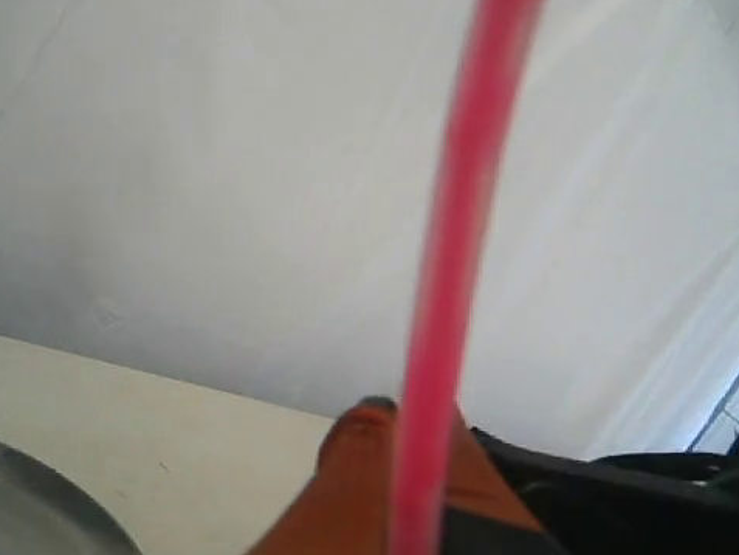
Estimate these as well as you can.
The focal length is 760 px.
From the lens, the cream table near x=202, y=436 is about 28.0 inches away.
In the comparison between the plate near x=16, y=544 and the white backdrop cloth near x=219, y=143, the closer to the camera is the plate.
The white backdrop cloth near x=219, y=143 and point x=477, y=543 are 29.0 inches apart.
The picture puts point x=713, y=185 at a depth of 43.1 inches.
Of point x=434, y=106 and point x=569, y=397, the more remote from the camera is point x=569, y=397.
